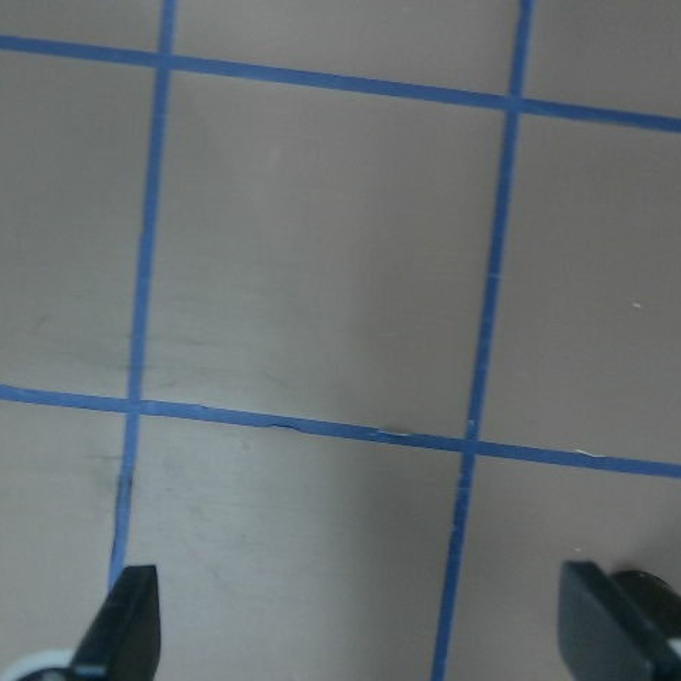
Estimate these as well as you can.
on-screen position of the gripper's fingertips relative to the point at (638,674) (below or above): above
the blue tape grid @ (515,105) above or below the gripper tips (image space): above
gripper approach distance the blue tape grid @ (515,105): 30.9 cm
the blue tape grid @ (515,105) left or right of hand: right
